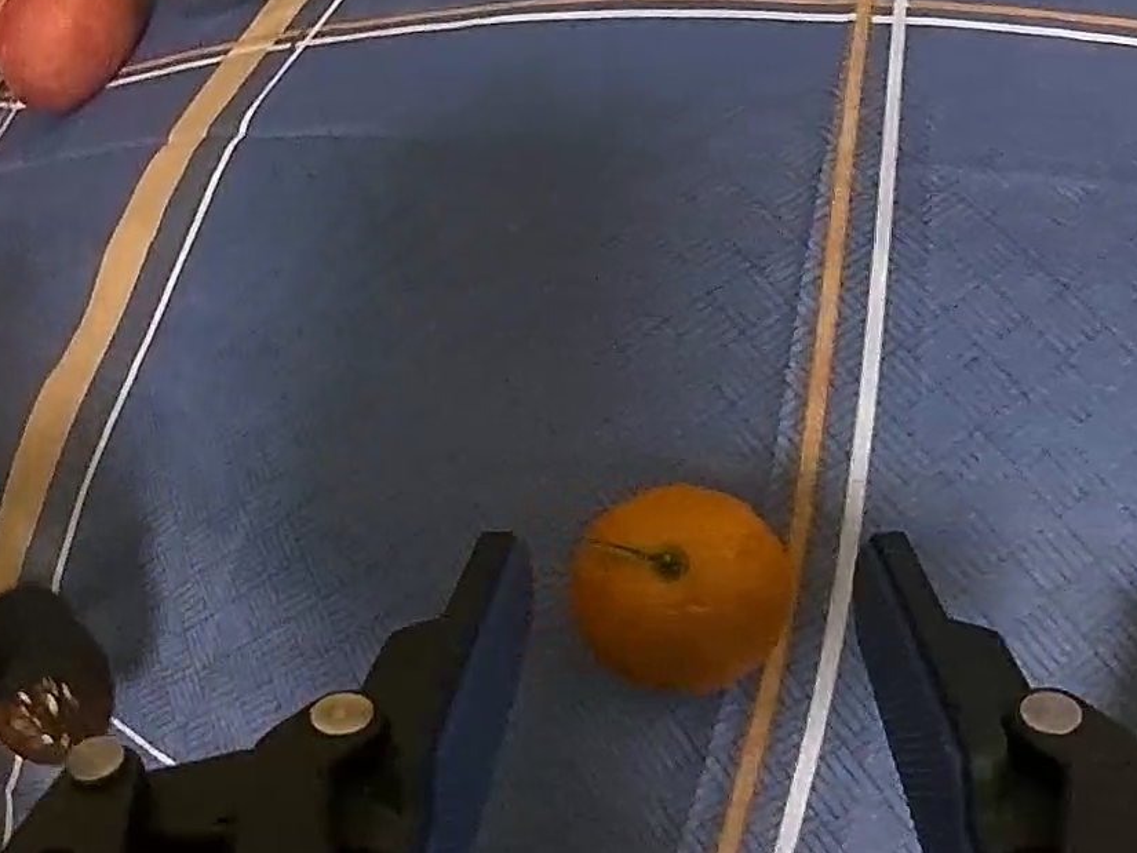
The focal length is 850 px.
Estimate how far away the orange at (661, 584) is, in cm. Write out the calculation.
Actual size ≈ 3.6 cm
Edges: (570, 569), (790, 606)
Apparent size = √((790 − 570)² + (606 − 569)²) = 223 px
Depth = focal length × actual size ÷ apparent size = 850 × 3.6 ÷ 223 = 13.7 cm
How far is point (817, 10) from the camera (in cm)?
21.0
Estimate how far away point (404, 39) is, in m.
0.248
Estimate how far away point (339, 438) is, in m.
0.181
